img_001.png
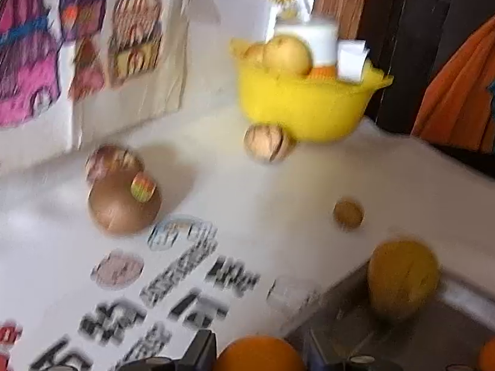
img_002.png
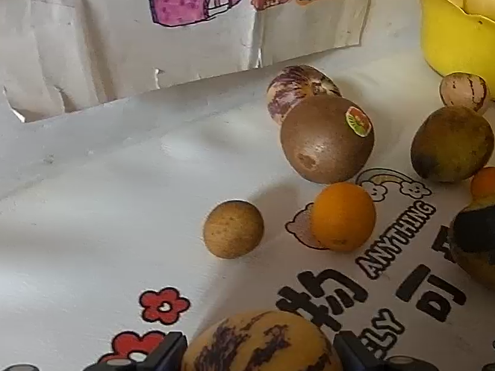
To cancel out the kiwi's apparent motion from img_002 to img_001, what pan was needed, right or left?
left
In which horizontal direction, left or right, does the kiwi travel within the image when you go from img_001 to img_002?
right
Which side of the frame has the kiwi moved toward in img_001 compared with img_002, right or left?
left
